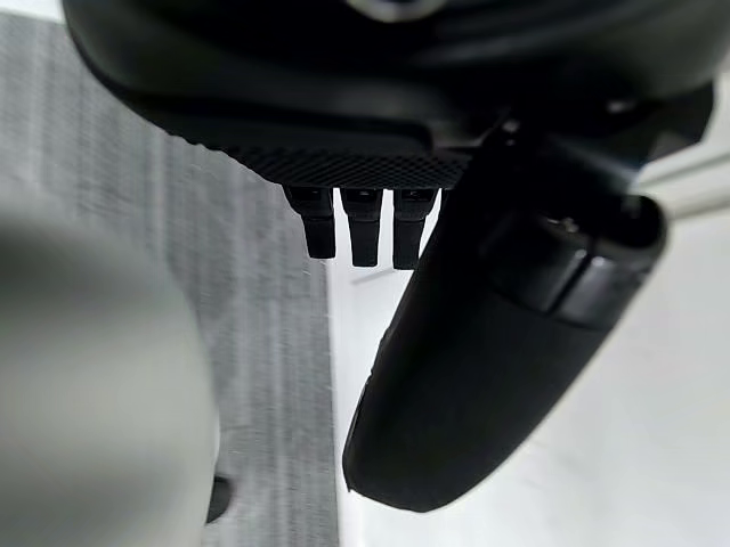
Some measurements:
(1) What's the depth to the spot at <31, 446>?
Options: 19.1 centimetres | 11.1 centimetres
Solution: 11.1 centimetres
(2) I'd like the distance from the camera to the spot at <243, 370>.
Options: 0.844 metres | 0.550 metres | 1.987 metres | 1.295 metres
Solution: 0.550 metres
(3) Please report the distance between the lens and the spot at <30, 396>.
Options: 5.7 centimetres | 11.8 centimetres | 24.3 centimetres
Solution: 11.8 centimetres
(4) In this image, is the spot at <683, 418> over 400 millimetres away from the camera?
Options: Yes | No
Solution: No
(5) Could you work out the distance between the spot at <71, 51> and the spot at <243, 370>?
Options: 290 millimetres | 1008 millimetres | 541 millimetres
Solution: 541 millimetres
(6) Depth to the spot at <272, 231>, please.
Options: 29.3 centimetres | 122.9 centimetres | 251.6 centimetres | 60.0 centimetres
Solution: 60.0 centimetres
